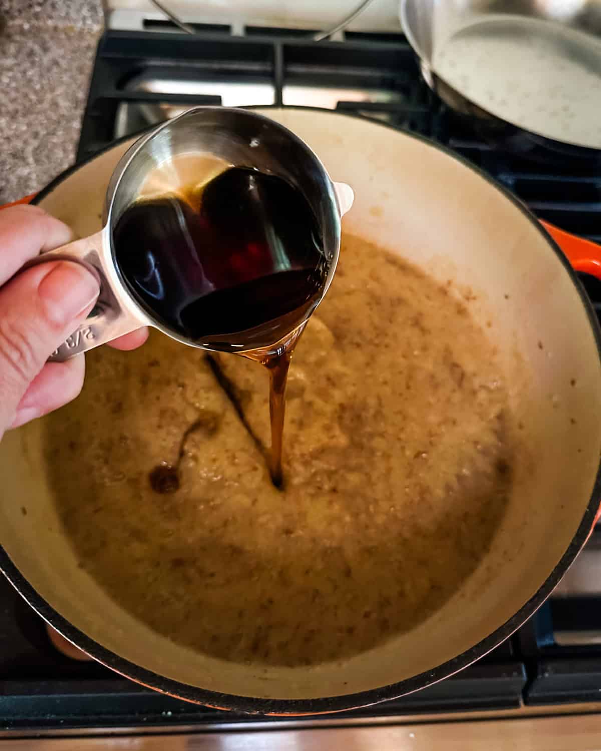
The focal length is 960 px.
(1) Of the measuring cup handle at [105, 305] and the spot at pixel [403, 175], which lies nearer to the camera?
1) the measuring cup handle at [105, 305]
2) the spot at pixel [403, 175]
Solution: 1
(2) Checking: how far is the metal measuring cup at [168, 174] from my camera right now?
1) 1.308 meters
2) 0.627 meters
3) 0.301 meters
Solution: 3
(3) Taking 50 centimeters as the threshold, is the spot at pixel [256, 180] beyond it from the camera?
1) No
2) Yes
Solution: 1
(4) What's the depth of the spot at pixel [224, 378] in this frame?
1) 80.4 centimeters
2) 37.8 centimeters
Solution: 2
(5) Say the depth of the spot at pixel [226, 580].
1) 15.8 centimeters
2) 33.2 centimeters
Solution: 2
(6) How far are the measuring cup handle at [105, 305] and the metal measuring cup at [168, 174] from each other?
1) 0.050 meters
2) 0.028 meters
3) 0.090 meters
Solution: 1
